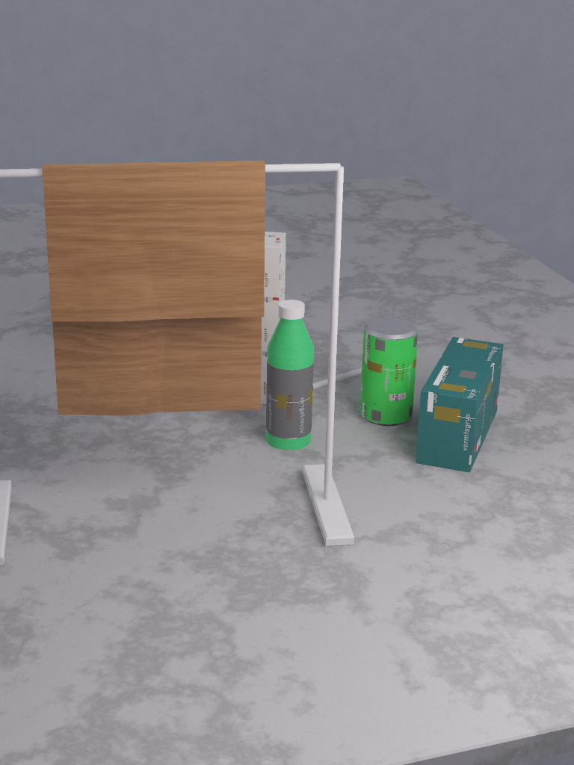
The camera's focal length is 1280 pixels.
Query: Any idea how far the can at (x=389, y=370) is from the box at (x=459, y=404)?
Result: 0.13 metres
Query: Any idea how far the spot at (x=138, y=730) is from the bottle at (x=289, y=380)?
Result: 0.53 metres
Query: Any idea how far the spot at (x=331, y=540) is from the spot at (x=201, y=205)?
Result: 0.37 metres
Query: Any idea how far the spot at (x=382, y=389) is from the spot at (x=140, y=216)?
Result: 0.46 metres
